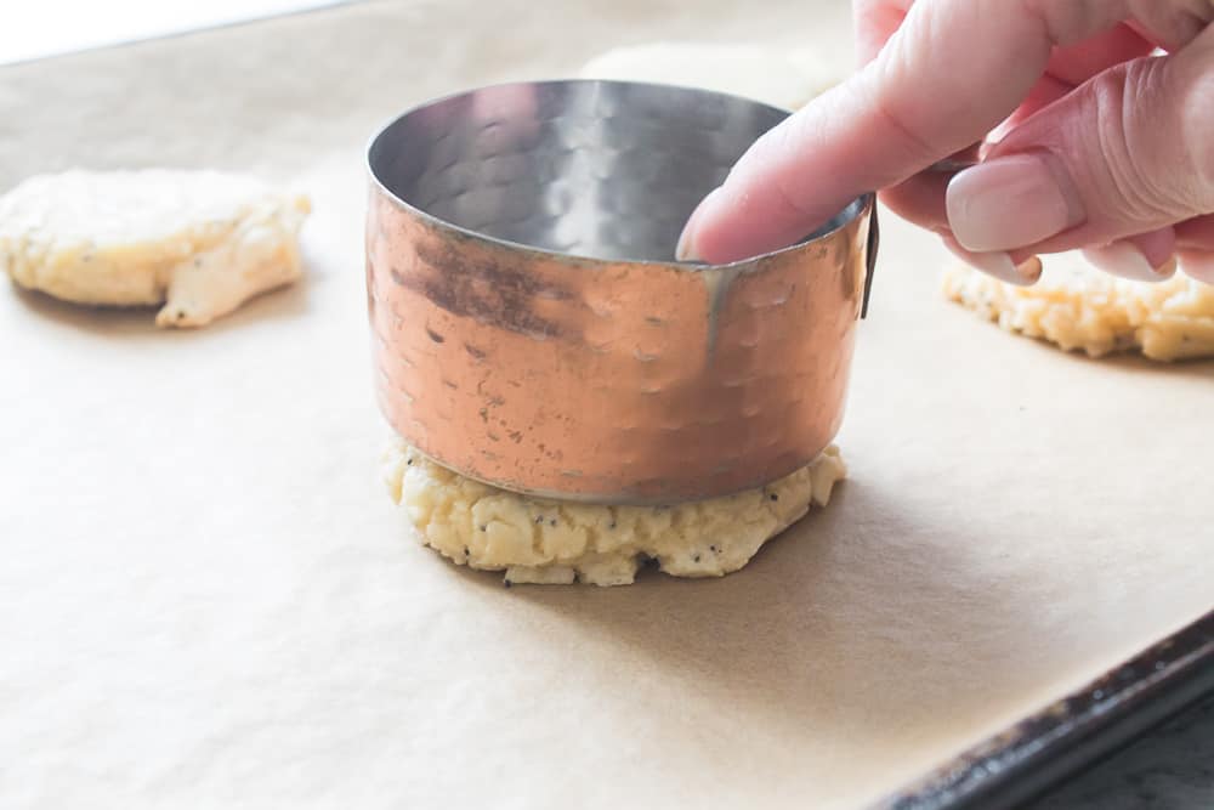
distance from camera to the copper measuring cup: 267 millimetres
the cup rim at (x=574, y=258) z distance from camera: 265 millimetres
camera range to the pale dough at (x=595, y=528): 284 millimetres
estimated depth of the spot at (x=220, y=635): 277 millimetres
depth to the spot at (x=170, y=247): 359 millimetres
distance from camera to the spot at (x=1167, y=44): 253 millimetres
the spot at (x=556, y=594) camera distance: 287 millimetres
